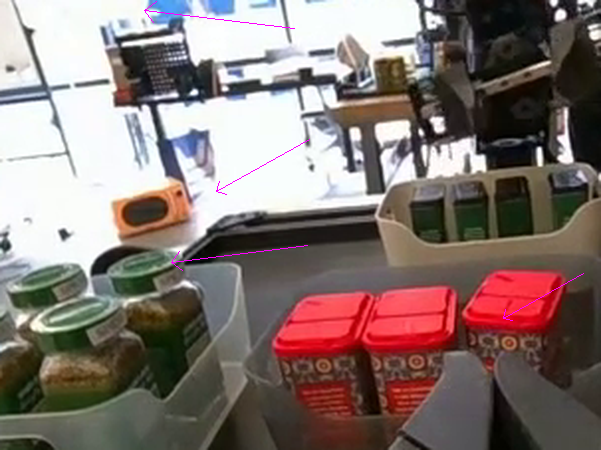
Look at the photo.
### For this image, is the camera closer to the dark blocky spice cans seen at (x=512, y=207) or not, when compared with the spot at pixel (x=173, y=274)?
No.

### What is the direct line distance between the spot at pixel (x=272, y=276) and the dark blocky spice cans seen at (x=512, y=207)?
315 mm.

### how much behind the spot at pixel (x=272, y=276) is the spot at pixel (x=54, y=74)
3396 mm.

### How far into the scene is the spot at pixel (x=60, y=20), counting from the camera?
4116 mm.

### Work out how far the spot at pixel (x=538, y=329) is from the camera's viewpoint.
305 mm.

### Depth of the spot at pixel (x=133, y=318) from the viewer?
413 mm.

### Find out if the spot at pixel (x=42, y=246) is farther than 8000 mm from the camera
No.

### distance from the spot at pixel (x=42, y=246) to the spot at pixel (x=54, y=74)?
1048 mm.

